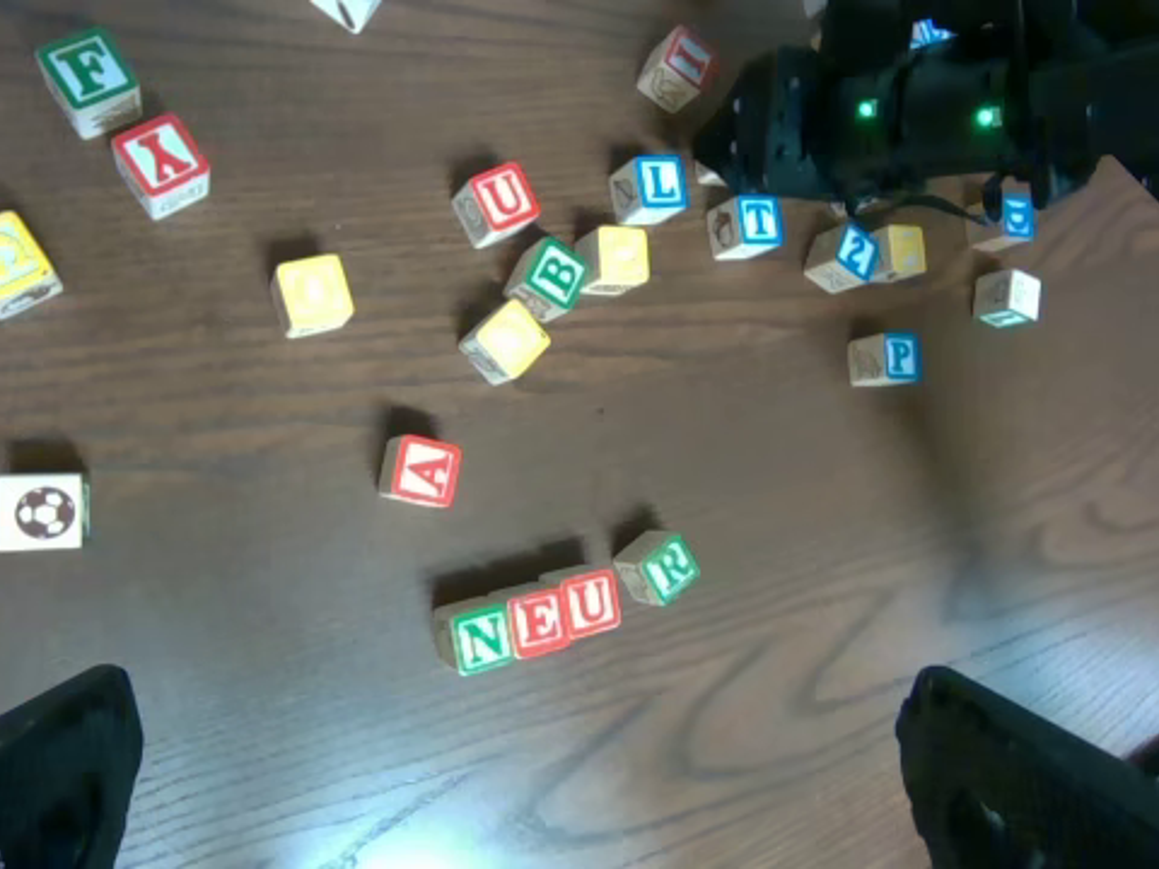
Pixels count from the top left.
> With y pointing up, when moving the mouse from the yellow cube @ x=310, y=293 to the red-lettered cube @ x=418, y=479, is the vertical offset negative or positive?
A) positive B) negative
B
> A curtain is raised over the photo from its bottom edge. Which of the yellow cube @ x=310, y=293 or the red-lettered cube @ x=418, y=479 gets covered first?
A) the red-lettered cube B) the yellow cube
A
